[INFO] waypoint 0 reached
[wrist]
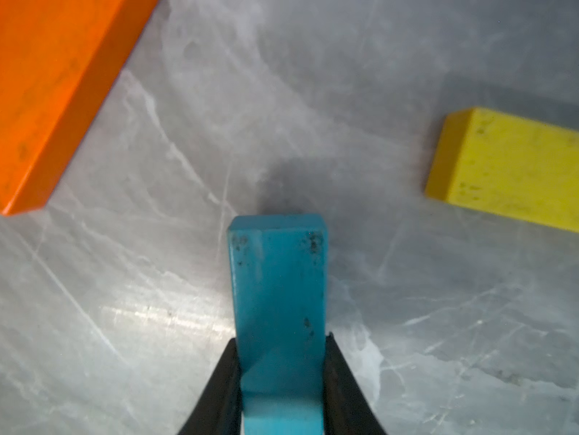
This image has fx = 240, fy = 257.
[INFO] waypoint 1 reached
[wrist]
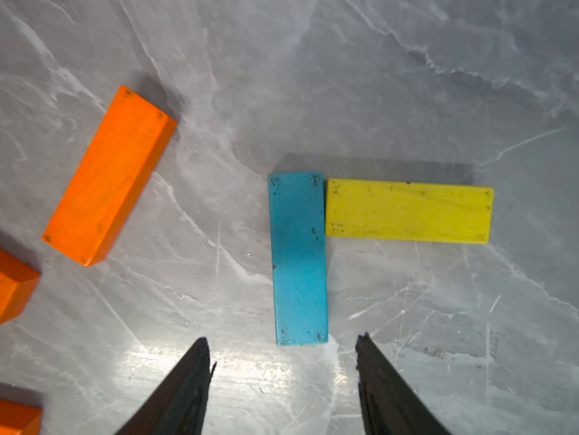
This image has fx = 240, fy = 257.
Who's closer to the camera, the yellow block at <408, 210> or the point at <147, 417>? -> The point at <147, 417>
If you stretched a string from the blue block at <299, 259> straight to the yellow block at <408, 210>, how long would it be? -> Approximately 0.064 metres
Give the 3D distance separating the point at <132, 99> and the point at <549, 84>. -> Approximately 0.234 metres
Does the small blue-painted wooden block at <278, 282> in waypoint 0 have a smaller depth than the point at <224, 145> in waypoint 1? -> Yes
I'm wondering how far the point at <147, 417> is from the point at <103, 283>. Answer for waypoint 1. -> Approximately 0.116 metres
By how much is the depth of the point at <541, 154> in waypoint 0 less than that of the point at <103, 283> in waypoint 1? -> 0.066 metres
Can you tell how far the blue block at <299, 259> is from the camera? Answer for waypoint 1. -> Approximately 0.133 metres
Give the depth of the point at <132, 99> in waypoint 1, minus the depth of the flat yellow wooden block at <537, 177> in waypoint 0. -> 0.042 metres
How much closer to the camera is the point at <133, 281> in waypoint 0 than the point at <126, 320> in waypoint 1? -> 0.050 metres
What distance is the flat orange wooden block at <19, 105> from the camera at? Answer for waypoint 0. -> Approximately 0.072 metres
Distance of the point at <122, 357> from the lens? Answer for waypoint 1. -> Approximately 0.151 metres
